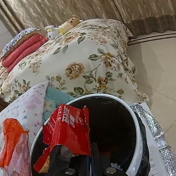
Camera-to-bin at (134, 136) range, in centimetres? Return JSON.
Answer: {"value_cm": 14.3}
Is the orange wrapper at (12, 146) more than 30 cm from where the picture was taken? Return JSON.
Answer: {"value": false}
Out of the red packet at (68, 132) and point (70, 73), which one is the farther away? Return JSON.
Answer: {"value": "point (70, 73)"}
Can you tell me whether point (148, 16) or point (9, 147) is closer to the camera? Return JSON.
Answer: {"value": "point (9, 147)"}
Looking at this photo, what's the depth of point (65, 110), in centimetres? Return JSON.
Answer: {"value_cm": 12.0}
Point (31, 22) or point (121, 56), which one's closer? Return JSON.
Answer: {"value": "point (121, 56)"}
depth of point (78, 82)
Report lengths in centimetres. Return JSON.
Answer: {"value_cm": 90.9}
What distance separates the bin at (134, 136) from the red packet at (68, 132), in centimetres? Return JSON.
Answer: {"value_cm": 9.0}
